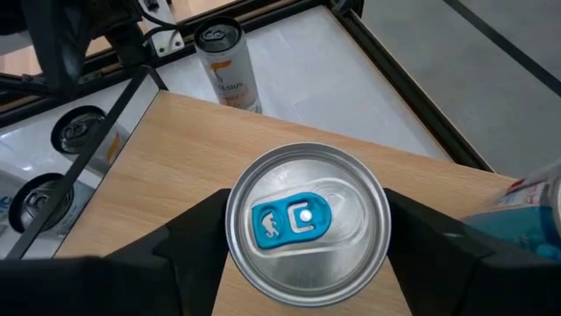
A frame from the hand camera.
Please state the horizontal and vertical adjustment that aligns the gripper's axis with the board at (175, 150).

106 mm left, then 30 mm down.

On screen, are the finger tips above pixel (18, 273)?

Yes.

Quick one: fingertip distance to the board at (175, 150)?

186 mm.

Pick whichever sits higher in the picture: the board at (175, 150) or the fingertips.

The board at (175, 150).

